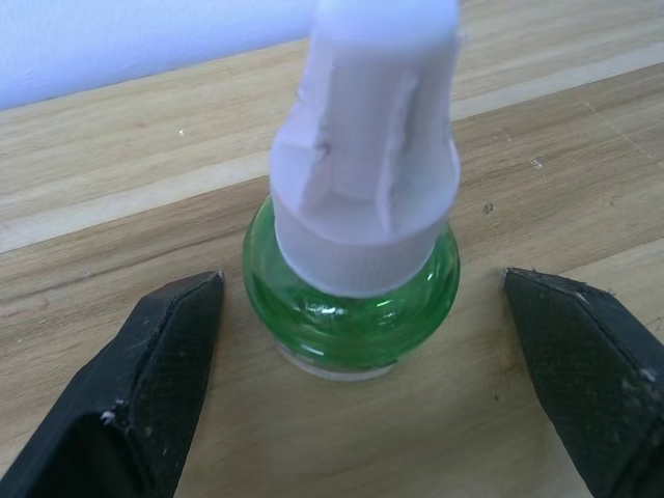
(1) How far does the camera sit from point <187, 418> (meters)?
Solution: I'd estimate 0.073 m.
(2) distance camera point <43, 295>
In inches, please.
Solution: Around 4.1 in.
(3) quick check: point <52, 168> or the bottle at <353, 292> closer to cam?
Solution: The closer one is the bottle at <353, 292>.
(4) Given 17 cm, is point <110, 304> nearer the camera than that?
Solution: yes
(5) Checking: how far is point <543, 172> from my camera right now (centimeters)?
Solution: 12.3 cm or so.
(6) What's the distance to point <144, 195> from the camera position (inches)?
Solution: 4.7 in, roughly.
